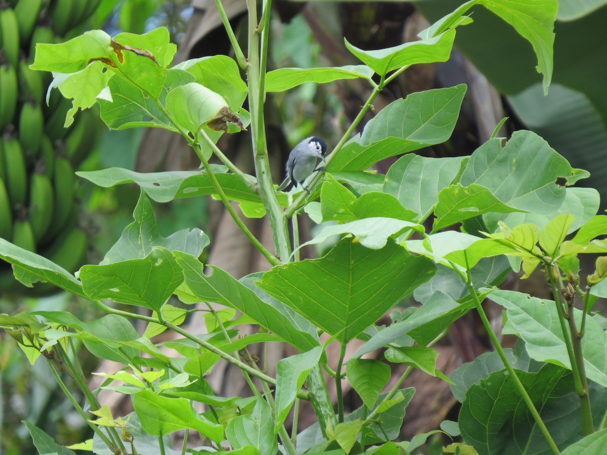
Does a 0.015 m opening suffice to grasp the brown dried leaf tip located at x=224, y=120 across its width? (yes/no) no
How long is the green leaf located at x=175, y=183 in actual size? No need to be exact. 0.3 m
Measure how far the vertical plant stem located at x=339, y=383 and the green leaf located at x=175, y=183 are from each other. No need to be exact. 0.5 m
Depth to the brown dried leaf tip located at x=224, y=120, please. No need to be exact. 1.2 m
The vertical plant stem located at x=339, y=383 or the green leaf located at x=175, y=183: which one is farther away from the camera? the green leaf
